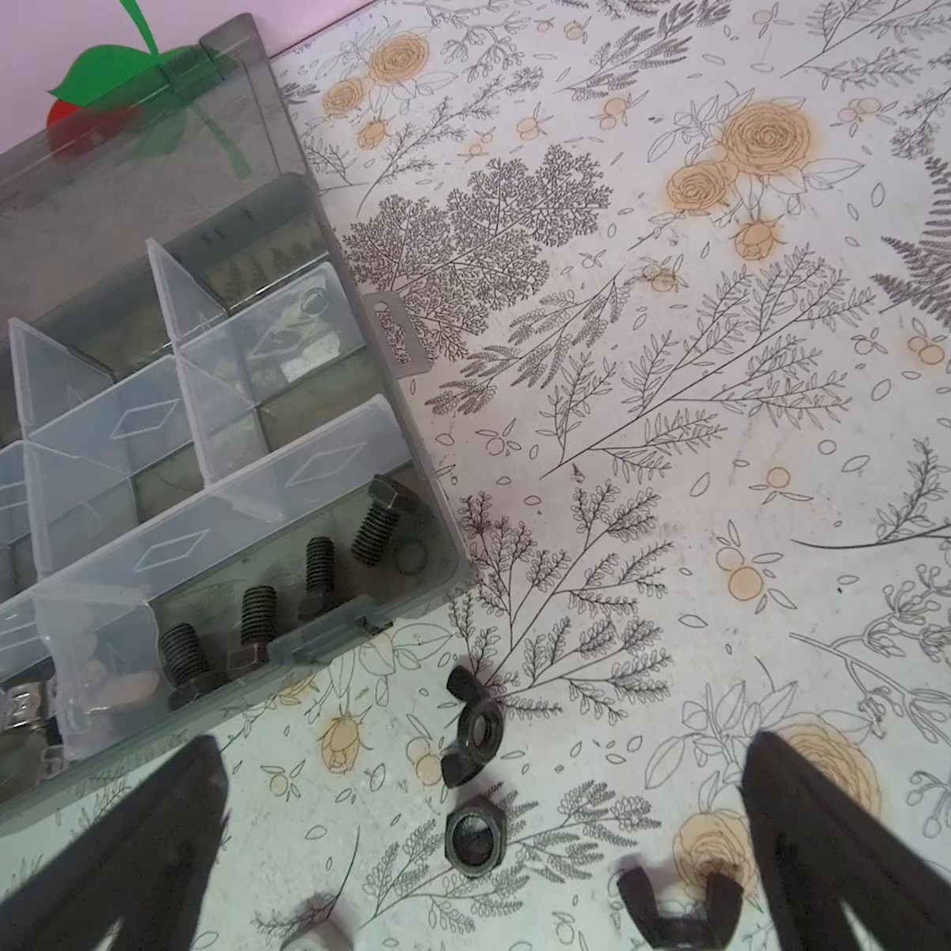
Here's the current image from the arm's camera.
Depth-wise, along the approach, the silver nut at (475, 823) lies in front of the fingers by 6 centimetres.
Aiming the tool tip at the silver nut at (475, 823) without moving forward requires 0 centimetres left and 11 centimetres down.
